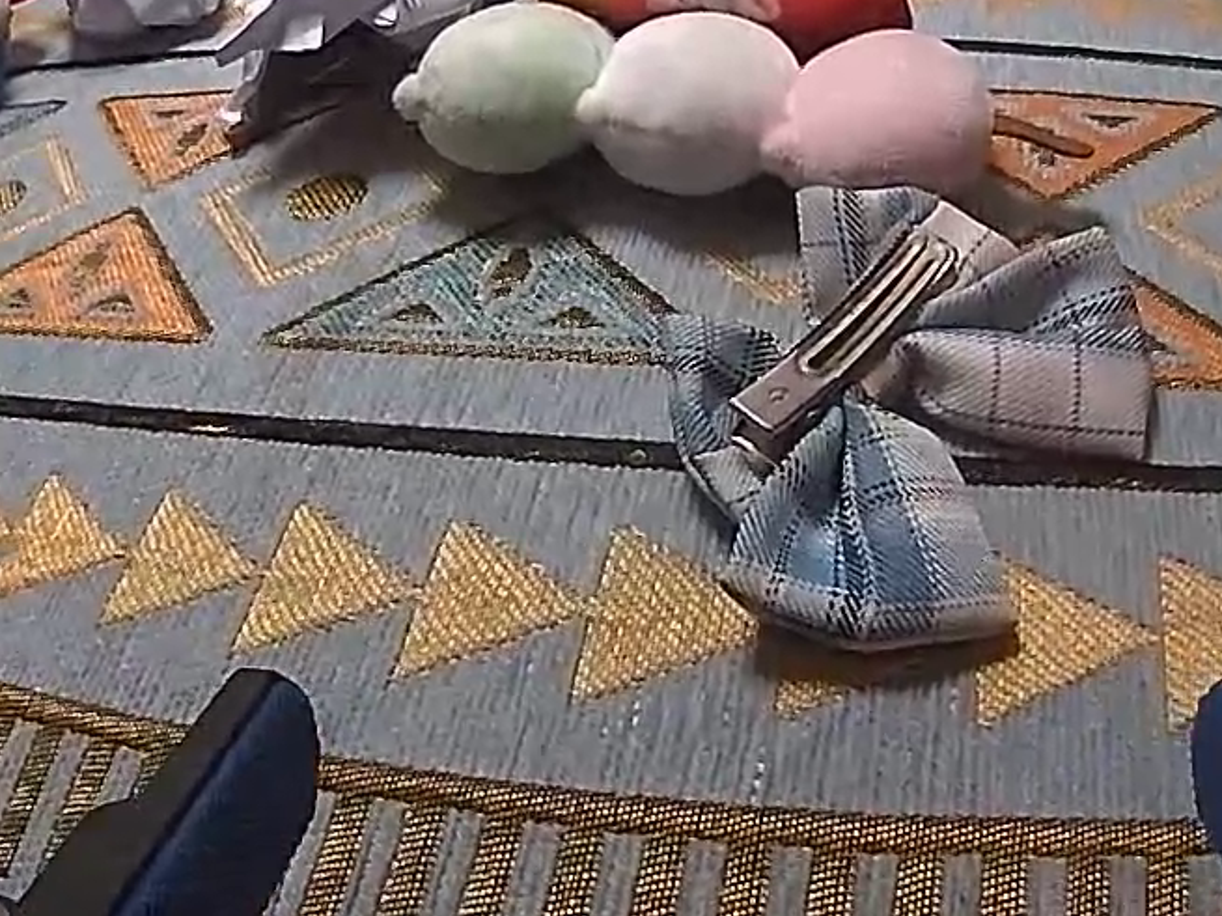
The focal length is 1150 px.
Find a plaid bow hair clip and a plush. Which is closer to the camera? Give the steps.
Plaid bow hair clip: pixel (812, 450), depth ≈ 16.2 cm
Plush: pixel (491, 96), depth ≈ 20.6 cm
Comparison: 16.2 < 20.6
Closer to the camera: plaid bow hair clip
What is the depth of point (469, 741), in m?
0.14
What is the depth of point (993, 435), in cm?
17.3
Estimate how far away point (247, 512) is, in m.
0.17
